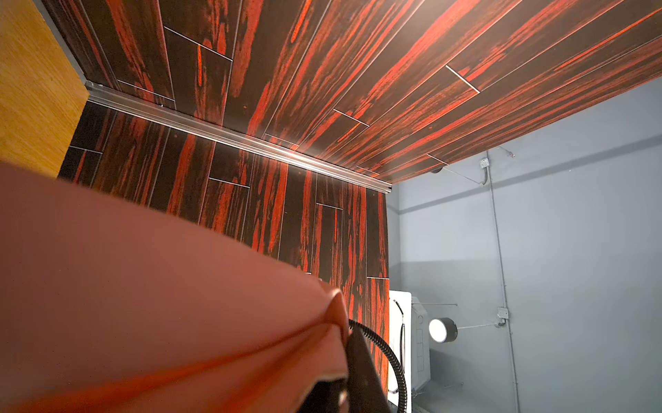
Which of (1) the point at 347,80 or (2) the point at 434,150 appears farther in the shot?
(2) the point at 434,150

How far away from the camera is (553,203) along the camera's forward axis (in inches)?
84.29

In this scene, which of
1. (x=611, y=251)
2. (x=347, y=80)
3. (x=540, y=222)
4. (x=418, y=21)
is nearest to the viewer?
(x=418, y=21)

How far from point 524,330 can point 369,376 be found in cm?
287.0

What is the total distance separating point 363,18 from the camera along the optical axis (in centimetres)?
35.8

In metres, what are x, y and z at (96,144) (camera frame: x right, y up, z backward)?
(-0.577, 0.147, -0.546)

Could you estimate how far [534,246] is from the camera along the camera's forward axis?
7.231 feet

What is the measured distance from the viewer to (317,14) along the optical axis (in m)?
0.36

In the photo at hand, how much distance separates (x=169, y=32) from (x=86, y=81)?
0.31 meters

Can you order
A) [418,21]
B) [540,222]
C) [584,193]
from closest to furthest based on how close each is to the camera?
[418,21], [584,193], [540,222]

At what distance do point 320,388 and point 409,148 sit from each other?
2.300 feet

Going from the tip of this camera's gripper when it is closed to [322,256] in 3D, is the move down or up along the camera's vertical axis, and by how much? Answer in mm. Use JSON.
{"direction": "down", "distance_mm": 96}

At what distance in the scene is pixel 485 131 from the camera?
0.60 m

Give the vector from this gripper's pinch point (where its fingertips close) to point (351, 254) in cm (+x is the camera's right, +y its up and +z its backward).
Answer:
(3.9, -9.9, -76.2)

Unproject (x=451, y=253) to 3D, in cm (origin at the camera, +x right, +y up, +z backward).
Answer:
(134.7, -49.3, -286.0)

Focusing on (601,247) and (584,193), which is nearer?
(601,247)

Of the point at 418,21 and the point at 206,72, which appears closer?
the point at 418,21

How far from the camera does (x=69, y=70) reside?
1.451 feet

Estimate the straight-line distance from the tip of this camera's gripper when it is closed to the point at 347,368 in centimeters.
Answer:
2.1

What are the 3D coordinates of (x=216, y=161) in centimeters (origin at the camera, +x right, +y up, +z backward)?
(-36.6, 13.5, -67.6)

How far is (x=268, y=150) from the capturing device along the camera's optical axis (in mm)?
746

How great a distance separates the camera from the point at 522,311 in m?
2.20

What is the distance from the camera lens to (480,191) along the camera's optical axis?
2.70 metres

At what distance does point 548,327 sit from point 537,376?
0.42 meters

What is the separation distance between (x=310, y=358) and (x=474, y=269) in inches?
117.92

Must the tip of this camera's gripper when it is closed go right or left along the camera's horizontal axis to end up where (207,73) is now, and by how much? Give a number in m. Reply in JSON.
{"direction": "left", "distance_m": 0.281}

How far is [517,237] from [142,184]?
287.2cm
